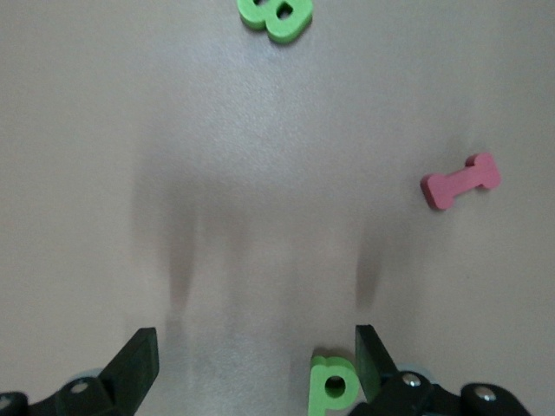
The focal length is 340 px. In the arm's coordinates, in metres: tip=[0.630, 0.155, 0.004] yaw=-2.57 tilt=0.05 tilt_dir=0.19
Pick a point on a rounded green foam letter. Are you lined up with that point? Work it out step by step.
Rounded green foam letter: at (275, 16)
Going straight down, the gripper lands at: (258, 325)
Offset right in the image ≈ 0.010 m
Offset up in the image ≈ 0.147 m
Image right, in the arm's axes = (cos(yaw), sin(yaw)) = (cos(-2.57), sin(-2.57)) = (-0.841, -0.541)
Image up, in the arm's axes = (-sin(yaw), cos(yaw)) = (0.541, -0.841)
Move = offset right × image right + offset up × image up = 0.010 × (-0.841, -0.541) + 0.147 × (0.541, -0.841) = (0.071, -0.129) m
New position = tip + move = (0.630, 0.155) + (0.071, -0.129) = (0.701, 0.026) m
Distance to move = √(0.071² + (-0.129)²) = 0.147 m
Lined up (within 0.02 m)? 0.147 ≥ 0.02, so no
